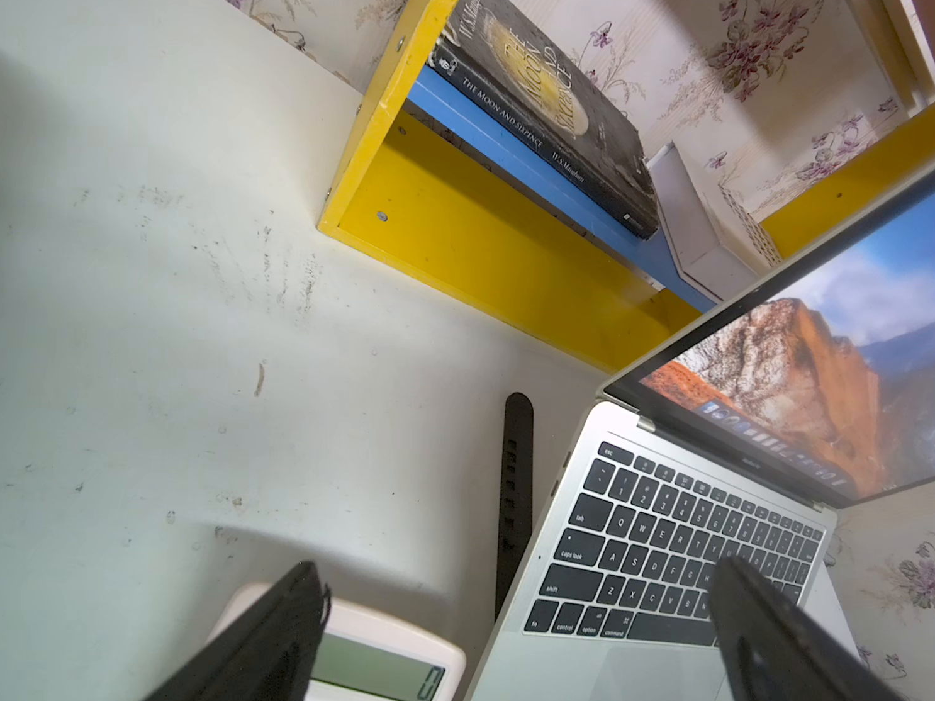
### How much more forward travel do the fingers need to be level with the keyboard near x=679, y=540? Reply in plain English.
The approach depth from the fingertips to the keyboard near x=679, y=540 is about 11.7 centimetres.

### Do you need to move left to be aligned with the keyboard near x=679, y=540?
No

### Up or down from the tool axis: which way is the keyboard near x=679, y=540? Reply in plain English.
In the gripper's frame, the vertical direction toward the keyboard near x=679, y=540 is down.

